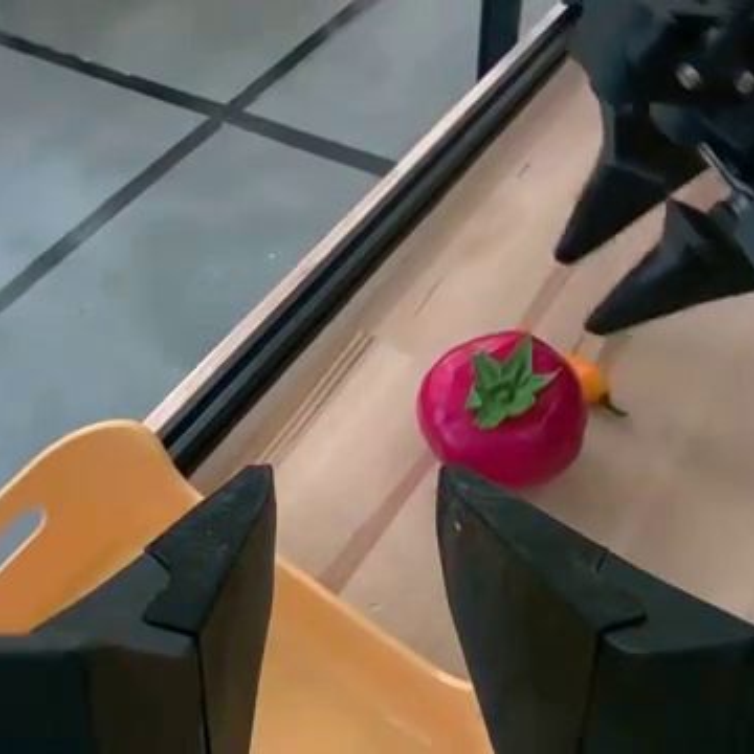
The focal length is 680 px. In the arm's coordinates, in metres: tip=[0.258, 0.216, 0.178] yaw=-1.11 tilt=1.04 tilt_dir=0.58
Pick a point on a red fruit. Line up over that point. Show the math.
Red fruit: at (495, 432)
Where the gripper would land: (427, 733)
Offset right in the picture ≈ 0.040 m
Offset up in the picture ≈ 0.097 m
Picture right, in the arm's axes = (cos(yaw), sin(yaw)) = (cos(-1.11), sin(-1.11)) = (0.445, -0.896)
Picture up, in the arm's axes = (-sin(yaw), cos(yaw)) = (0.896, 0.445)
Move = offset right * picture right + offset up * picture up = 0.040 * (0.445, -0.896) + 0.097 * (0.896, 0.445) = (0.105, 0.007) m
Target = tip + move = (0.258, 0.216) + (0.105, 0.007) = (0.363, 0.223) m
Length of the move = sqrt(0.105^2 + 0.007^2) = 0.105 m
Lined up to begin with (within 0.02 m)? 0.105 >= 0.02, so no
